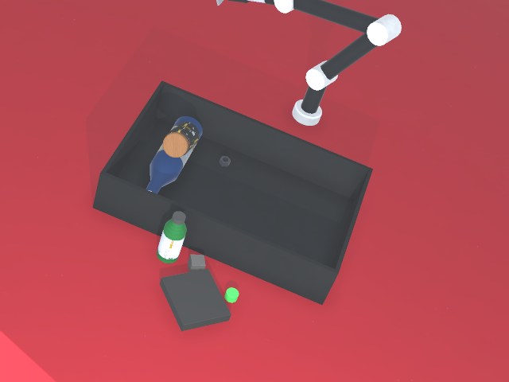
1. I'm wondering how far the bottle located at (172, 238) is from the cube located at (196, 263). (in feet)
0.3
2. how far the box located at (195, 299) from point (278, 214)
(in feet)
1.3
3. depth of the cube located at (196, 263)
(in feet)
7.4
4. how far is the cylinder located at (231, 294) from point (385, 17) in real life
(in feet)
2.7
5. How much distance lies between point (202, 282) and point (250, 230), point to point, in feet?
0.8
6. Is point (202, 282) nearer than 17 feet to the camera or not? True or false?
true
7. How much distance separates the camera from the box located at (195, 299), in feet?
7.2
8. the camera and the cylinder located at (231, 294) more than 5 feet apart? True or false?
true
